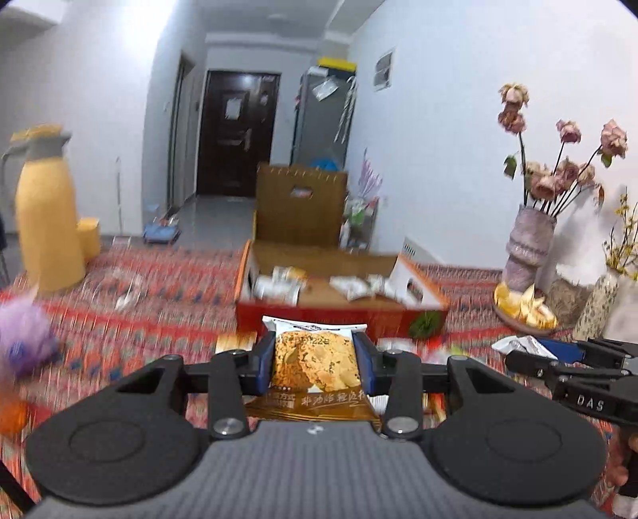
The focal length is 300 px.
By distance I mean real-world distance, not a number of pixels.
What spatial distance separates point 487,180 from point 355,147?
1.890 metres

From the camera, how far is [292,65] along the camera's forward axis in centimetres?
393.3

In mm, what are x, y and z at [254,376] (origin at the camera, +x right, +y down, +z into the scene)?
(-21, 37, 94)

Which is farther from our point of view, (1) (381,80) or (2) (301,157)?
(2) (301,157)

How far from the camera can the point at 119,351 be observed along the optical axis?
327 millimetres

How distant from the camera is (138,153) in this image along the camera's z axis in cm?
219.7

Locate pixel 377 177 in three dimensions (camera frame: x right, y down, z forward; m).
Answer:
(0.458, -0.679, 2.172)

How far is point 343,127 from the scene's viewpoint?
9.421 feet

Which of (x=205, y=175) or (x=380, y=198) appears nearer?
(x=380, y=198)

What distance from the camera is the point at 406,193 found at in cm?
171.4

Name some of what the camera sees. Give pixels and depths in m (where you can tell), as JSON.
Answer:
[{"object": "yellow jug", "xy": [48, 216]}, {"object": "open red cardboard box", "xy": [339, 315], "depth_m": 0.406}, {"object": "cookie packet", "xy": [315, 359], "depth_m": 0.128}]

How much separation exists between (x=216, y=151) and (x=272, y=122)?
1007mm

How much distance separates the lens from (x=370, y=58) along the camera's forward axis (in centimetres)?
228.2

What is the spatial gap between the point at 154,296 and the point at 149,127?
259.6cm

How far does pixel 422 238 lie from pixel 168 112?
9.630ft

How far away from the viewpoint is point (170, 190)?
11.080ft

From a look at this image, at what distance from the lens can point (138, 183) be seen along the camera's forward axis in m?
2.307

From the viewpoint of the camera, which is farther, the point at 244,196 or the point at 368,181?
the point at 244,196
